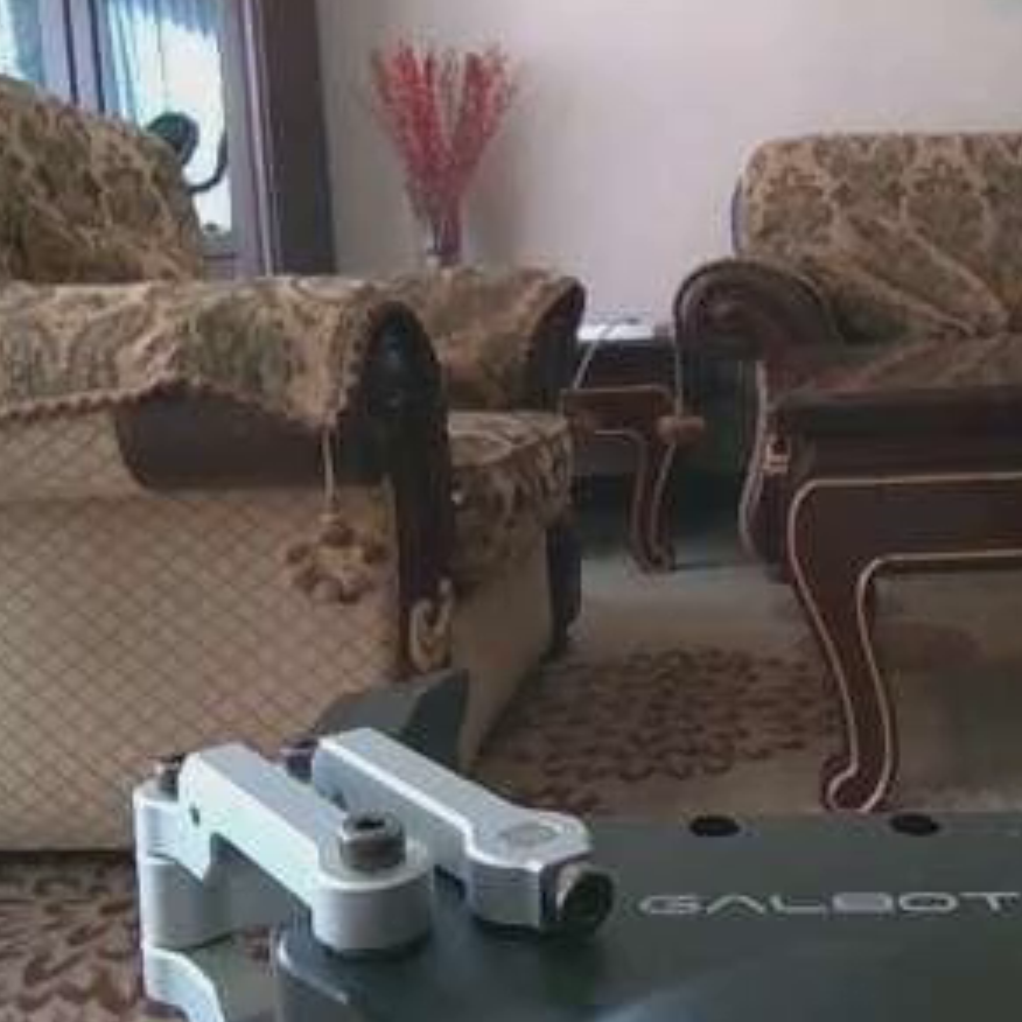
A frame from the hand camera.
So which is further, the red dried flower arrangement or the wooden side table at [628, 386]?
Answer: The red dried flower arrangement
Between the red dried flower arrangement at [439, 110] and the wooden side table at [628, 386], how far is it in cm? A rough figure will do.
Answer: 115 centimeters
